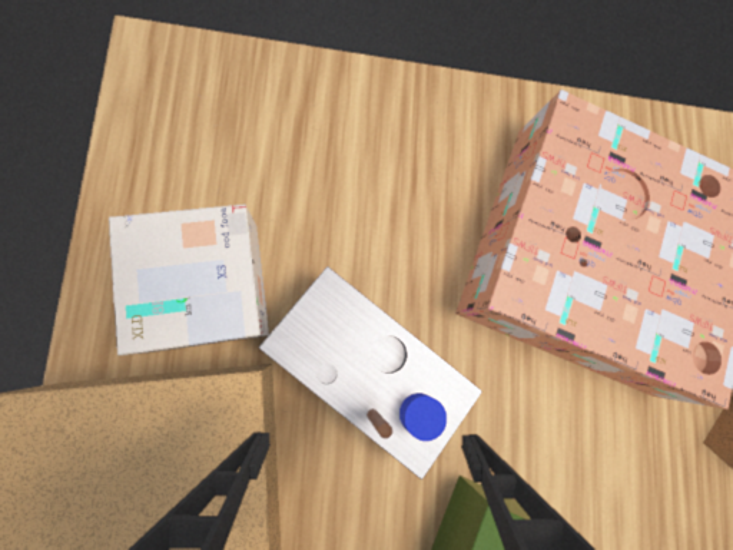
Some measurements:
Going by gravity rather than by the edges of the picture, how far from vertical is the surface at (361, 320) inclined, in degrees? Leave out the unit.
90

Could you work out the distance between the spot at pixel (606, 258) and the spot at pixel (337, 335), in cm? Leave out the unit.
16.7

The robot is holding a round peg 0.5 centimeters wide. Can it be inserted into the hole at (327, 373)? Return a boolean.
true

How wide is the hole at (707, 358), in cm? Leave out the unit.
2.0

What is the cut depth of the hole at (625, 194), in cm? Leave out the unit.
0.4

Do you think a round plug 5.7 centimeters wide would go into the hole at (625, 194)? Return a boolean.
false

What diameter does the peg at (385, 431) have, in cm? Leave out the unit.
0.7

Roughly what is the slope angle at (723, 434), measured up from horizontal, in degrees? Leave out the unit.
90

